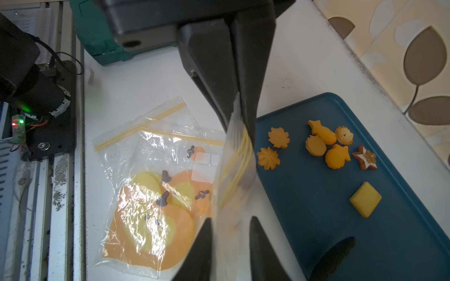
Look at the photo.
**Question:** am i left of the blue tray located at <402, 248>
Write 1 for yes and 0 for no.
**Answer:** 1

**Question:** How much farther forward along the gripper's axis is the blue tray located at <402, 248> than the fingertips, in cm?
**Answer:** 11 cm

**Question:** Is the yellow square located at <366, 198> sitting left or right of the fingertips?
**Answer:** right

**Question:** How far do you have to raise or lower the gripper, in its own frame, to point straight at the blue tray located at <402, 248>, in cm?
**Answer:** down: 20 cm

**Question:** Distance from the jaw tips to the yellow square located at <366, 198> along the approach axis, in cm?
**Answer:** 15 cm

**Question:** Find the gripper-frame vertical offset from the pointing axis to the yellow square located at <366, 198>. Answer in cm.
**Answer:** down: 13 cm

